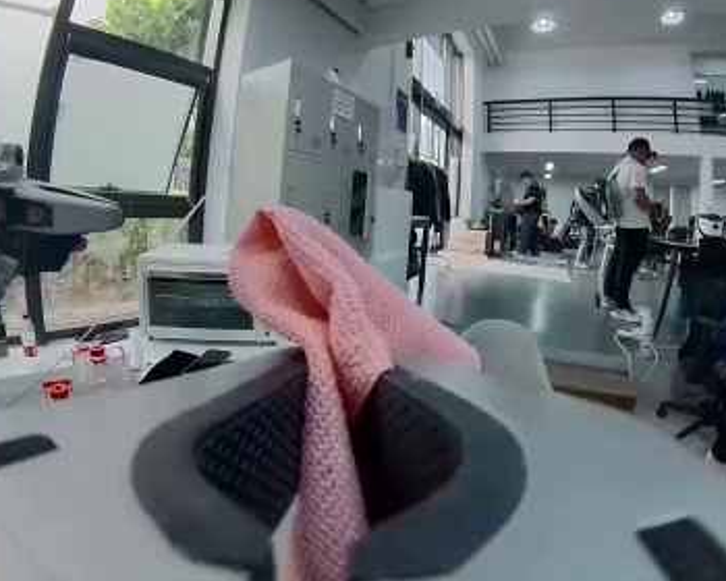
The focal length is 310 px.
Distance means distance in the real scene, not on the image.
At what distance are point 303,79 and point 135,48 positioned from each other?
37.79 inches

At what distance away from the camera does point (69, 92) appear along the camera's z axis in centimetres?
93.5

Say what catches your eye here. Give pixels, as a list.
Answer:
- pink cloth (322, 364)

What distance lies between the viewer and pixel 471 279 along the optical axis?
3.89 m

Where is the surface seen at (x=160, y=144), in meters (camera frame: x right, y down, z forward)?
(-1.189, -0.789, 1.459)

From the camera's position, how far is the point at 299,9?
5.022 feet

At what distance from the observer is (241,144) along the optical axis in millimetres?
1409

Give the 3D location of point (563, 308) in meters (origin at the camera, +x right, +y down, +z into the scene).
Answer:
(1.903, 0.254, 2.837)

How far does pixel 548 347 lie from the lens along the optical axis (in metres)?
2.08

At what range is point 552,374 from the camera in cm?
189.8

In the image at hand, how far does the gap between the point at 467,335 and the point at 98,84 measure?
2.09 m

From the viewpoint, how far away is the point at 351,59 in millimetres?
2117

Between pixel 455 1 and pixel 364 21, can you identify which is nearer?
pixel 455 1

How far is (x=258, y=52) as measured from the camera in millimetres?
1420

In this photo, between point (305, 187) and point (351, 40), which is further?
point (351, 40)

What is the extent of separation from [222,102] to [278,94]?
0.51 meters

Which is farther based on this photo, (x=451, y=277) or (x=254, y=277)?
(x=451, y=277)

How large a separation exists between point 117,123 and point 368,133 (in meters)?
1.51
